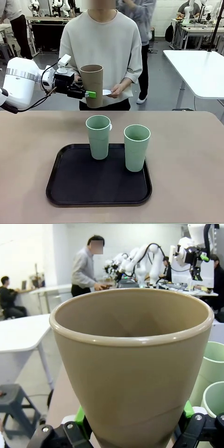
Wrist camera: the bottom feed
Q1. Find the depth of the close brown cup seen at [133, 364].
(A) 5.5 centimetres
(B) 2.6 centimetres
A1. A

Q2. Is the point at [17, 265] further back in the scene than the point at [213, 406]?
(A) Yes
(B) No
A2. A

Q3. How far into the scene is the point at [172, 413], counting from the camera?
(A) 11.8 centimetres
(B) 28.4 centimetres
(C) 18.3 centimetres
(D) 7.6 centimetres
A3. D

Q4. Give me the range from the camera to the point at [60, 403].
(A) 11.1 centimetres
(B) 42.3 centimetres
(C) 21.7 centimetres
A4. B

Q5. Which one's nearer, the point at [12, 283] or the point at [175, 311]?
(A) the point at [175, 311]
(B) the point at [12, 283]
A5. A

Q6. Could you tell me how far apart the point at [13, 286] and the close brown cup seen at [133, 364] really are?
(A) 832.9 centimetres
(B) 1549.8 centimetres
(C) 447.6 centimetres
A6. C

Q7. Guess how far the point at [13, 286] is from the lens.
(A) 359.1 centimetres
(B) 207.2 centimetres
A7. A

